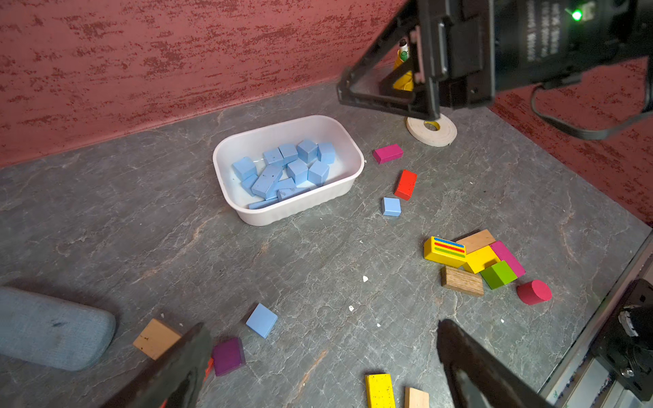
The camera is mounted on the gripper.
Determine whether the point at column 279, row 360 is located at a distance greater than 5 inches from the camera. True or false?

true

Determine whether the point at column 291, row 57 is located at a distance greater than 10 inches from the camera. True or false?

true

Determine whether the point at column 104, row 162 is located at a distance greater than 36 inches from the camera. True or false?

false

Determine whether the point at column 278, row 152 is located at a distance greater than 30 inches from the camera. True or false?

false

Determine whether the point at column 129, row 68 is located at a distance greater than 7 inches from the camera. True or false?

true

Determine whether the point at column 302, row 274 is located at a distance greater than 20 inches from the camera. True or false?

false

How far does the point at column 470, row 64 lie from the point of view of this shot? Give it in inches. Digits only.

5.2

